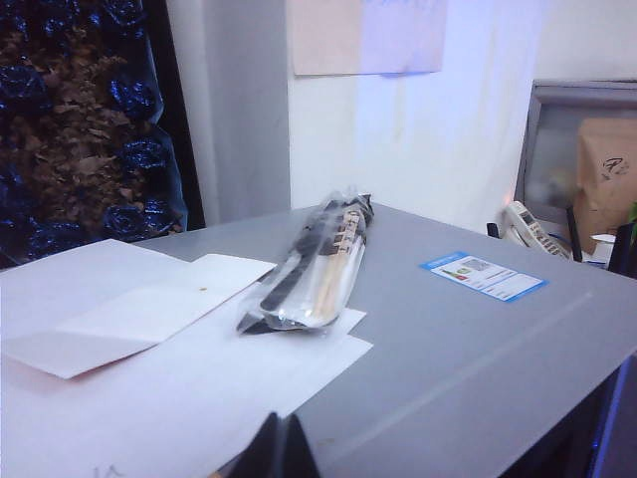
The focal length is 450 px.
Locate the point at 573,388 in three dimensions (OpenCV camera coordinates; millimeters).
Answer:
(100, 60, 184)

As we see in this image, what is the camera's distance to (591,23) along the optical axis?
48.38 inches

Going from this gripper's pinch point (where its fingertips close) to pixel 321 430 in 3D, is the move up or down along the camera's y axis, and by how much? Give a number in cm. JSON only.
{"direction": "down", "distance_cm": 2.9}

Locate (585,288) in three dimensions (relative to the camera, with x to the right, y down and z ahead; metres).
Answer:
(0.152, 0.028, 0.268)

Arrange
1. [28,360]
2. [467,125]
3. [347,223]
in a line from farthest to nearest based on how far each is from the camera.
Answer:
[467,125] > [347,223] > [28,360]

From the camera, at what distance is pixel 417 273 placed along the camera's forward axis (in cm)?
28.4

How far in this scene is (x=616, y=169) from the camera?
2.834 feet

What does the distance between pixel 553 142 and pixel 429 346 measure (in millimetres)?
1009

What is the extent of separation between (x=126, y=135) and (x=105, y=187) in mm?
62

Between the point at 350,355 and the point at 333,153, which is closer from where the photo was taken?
the point at 350,355

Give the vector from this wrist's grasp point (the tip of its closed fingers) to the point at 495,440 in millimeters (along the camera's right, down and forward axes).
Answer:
(67, 31, 62)

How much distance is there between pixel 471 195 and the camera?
85.5 cm

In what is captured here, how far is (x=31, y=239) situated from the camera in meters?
0.42

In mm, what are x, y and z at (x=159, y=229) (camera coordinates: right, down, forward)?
(-183, -11, 496)

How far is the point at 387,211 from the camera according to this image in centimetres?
41.1

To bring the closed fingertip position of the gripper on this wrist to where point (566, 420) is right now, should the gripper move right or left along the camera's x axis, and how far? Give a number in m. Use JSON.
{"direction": "right", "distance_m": 0.101}

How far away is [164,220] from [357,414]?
394 millimetres

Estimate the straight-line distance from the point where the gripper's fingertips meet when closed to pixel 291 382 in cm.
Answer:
8.7

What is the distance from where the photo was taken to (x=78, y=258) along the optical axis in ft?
0.95

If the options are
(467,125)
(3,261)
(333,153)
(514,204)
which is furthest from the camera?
(514,204)

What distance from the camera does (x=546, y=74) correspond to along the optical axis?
1138mm

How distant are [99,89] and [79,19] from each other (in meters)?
0.07

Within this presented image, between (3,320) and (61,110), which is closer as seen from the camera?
(3,320)

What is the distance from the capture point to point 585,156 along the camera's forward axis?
36.51 inches

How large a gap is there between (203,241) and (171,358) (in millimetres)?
150

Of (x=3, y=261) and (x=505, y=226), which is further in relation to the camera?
(x=505, y=226)

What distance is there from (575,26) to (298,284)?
1281 mm
